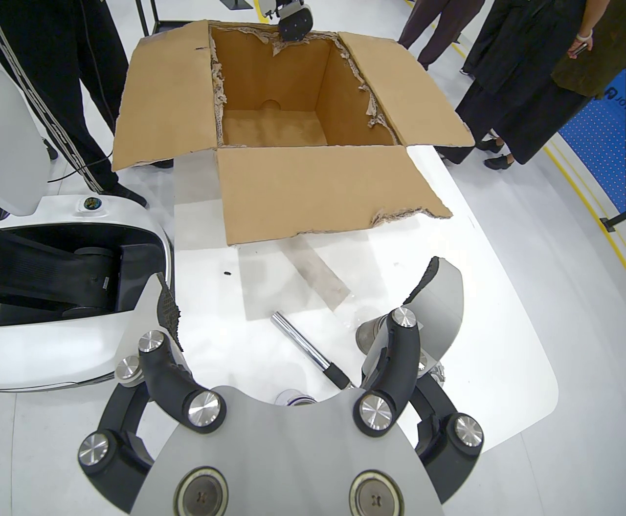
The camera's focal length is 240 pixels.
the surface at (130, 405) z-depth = 7.3 cm
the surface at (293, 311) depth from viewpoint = 34.8 cm
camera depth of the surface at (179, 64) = 30.0 cm
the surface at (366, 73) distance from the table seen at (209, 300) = 42.8 cm
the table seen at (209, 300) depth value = 33.6 cm
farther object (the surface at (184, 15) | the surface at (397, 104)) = the surface at (184, 15)
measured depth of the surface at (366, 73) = 35.8 cm
